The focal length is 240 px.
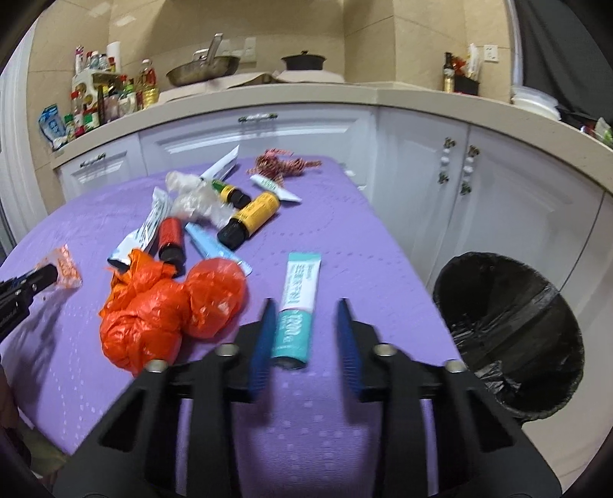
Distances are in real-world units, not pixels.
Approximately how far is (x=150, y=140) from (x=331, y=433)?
0.815m

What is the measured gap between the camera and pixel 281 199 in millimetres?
253

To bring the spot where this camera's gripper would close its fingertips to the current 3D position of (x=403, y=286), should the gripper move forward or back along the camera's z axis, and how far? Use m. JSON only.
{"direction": "forward", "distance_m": 0.028}

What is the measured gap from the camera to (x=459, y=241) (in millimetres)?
504

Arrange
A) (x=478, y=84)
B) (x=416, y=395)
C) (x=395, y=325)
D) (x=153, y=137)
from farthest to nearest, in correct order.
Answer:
(x=478, y=84), (x=153, y=137), (x=395, y=325), (x=416, y=395)

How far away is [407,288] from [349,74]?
128.9 cm

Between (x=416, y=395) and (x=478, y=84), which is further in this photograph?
(x=478, y=84)

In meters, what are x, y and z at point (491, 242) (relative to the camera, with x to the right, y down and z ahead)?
(0.401, -0.012, 0.404)

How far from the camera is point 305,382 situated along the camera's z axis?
104mm

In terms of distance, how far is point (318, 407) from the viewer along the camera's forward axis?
0.093m

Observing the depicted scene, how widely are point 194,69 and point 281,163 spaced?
0.713 metres

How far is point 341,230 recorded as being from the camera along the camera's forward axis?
8.54 inches

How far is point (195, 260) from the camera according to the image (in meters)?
0.186

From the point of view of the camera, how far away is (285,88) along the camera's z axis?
58.8 centimetres

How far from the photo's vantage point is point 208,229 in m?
0.219

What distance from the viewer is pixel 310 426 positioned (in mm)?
84

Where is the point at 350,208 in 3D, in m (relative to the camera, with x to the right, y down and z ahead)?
(0.047, -0.044, 0.256)

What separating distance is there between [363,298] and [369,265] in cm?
3.5

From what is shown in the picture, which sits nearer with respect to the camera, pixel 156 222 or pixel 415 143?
pixel 156 222

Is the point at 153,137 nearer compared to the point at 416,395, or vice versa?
the point at 416,395

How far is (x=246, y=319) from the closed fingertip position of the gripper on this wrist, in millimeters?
40

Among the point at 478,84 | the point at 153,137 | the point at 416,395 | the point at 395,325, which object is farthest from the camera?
the point at 478,84

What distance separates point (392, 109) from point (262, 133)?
42.4 centimetres

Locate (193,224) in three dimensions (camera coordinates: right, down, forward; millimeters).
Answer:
(-114, -23, 216)

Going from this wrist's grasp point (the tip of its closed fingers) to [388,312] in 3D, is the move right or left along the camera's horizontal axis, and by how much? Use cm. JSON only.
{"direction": "right", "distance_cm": 4.9}

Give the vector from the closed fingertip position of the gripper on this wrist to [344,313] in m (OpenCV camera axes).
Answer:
(0.016, -0.005, -0.019)

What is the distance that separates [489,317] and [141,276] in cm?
47.0
